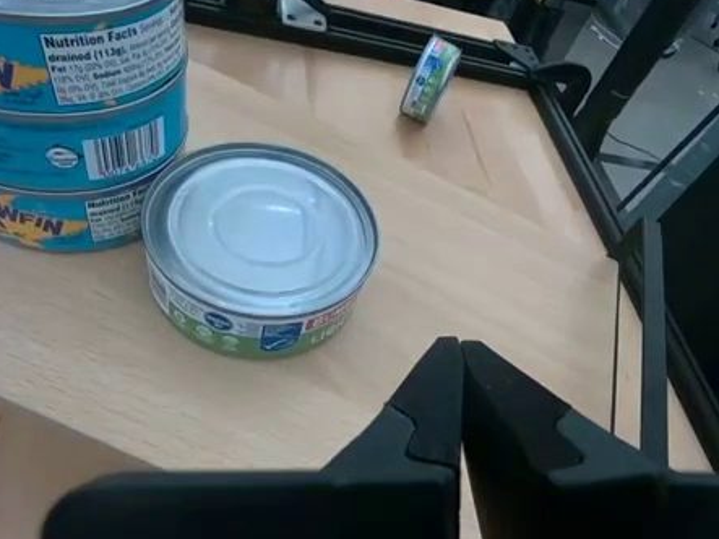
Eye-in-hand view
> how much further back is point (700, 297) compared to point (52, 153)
1136 mm
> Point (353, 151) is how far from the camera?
285 mm
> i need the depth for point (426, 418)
69 mm
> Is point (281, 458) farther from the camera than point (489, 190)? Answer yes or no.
no
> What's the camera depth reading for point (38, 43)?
145 mm
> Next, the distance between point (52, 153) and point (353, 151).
149 mm
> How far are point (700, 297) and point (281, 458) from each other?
1469 mm
